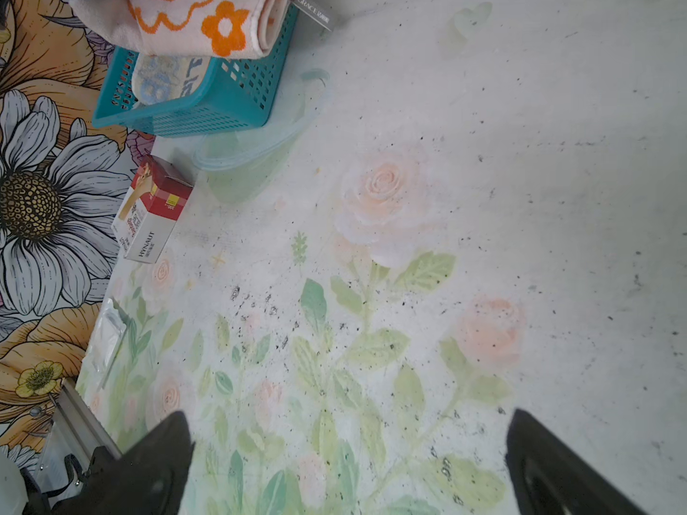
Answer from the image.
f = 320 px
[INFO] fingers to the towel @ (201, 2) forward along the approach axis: 330 millimetres.
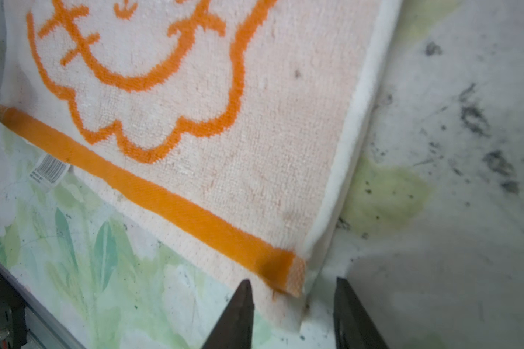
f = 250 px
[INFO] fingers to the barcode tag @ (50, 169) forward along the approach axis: 94 millimetres.
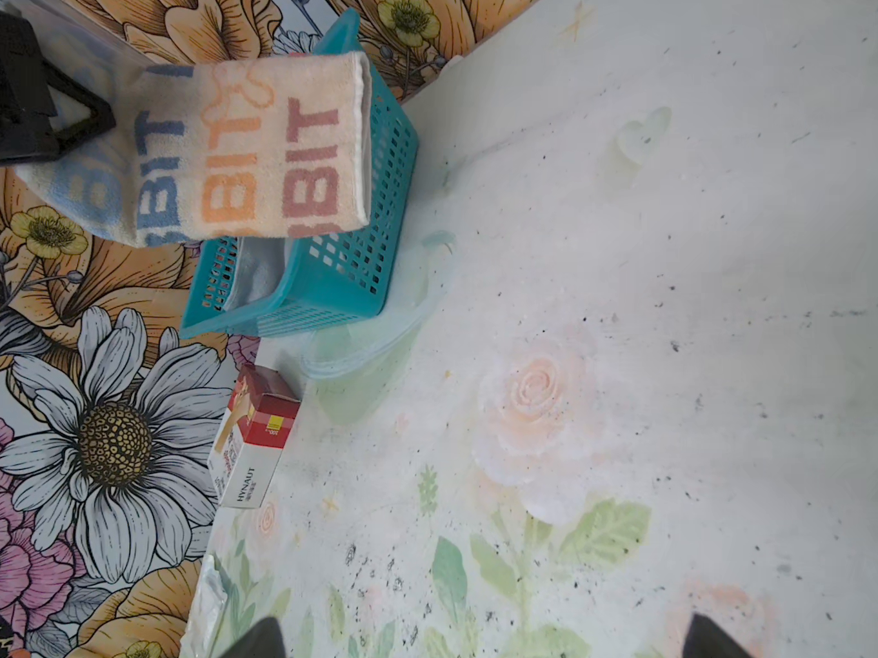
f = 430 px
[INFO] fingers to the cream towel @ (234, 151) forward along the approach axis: 292 millimetres.
